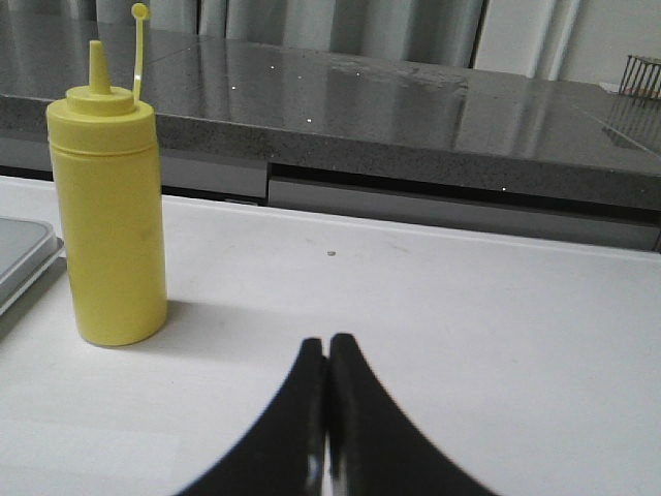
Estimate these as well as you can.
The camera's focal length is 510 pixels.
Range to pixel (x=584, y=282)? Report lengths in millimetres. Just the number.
511

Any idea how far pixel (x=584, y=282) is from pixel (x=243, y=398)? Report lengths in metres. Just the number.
0.364

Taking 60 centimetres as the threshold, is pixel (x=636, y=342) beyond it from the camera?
no

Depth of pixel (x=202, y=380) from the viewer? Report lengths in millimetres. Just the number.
339

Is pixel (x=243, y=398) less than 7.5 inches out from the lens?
no

